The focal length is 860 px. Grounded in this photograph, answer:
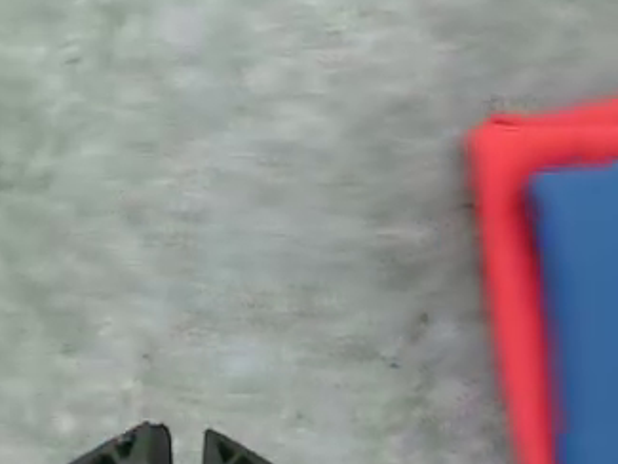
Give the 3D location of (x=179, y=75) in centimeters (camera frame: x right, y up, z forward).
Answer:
(-3.7, 4.5, 24.9)

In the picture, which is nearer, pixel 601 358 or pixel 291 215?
pixel 601 358

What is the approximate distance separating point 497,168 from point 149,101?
0.098 m

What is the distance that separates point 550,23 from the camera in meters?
0.257

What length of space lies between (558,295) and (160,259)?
4.15 inches

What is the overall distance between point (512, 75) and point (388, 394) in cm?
9.7

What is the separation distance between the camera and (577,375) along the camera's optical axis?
0.695ft

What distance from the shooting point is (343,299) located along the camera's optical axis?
0.784 ft

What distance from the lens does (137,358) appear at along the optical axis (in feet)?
0.764

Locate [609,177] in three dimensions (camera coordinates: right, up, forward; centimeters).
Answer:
(7.2, 1.3, 21.7)

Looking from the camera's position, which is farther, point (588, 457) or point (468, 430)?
point (468, 430)

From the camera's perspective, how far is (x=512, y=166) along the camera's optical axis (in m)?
0.233

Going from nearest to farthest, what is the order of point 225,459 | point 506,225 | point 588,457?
point 225,459 → point 588,457 → point 506,225

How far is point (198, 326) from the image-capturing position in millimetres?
236

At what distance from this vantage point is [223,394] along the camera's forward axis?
9.14 inches

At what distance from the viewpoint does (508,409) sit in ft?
0.772

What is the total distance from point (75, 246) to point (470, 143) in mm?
114

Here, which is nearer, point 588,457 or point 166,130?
point 588,457

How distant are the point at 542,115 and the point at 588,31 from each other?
0.030 metres

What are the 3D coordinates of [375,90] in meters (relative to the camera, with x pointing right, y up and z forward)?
(0.019, 0.040, 0.250)

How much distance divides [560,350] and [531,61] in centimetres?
8.6

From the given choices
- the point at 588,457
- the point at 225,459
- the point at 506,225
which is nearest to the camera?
the point at 225,459

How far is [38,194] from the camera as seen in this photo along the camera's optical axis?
240 mm
